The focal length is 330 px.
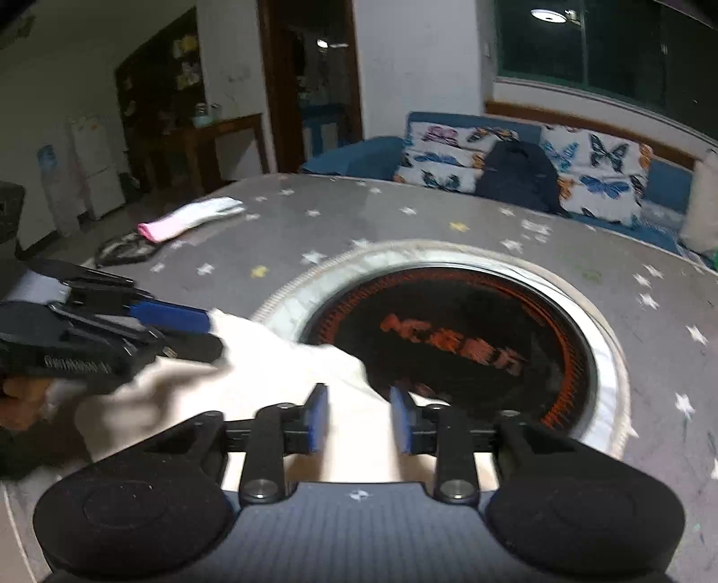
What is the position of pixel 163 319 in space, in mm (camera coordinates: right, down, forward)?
(-127, 6, 190)

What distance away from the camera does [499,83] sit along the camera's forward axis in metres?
1.792

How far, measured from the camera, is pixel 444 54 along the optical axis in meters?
1.458

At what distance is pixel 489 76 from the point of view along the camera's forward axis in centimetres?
165.6

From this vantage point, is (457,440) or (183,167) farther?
(183,167)

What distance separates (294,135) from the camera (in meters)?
2.536

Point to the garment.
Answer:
(270, 358)

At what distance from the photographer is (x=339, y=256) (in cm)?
35.9

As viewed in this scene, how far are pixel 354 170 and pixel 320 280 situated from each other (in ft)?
3.978

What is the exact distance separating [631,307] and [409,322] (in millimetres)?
233

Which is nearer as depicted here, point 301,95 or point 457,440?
point 457,440

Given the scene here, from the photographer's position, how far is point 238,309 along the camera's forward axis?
29.2 centimetres

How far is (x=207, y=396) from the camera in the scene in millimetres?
199

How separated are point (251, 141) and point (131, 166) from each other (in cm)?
236.3

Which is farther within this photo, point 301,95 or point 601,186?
point 301,95

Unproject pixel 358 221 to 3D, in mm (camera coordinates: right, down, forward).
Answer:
(-1, -119, 435)

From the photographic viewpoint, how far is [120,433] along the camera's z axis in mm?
174

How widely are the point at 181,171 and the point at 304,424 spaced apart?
13.967ft
